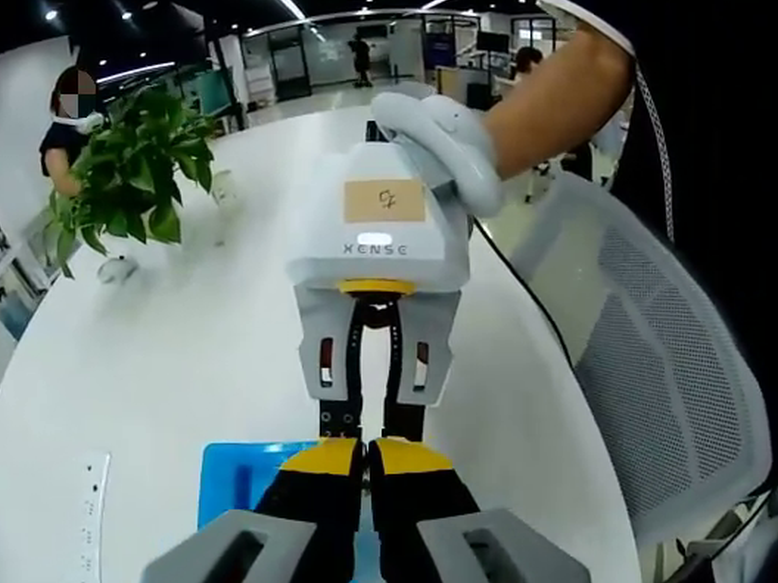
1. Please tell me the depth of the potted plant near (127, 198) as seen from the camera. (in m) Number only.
0.379
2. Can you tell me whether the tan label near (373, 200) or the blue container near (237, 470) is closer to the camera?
tan label
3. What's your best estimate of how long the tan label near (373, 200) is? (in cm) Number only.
2.5
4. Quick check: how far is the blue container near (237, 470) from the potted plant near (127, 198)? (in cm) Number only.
44.3
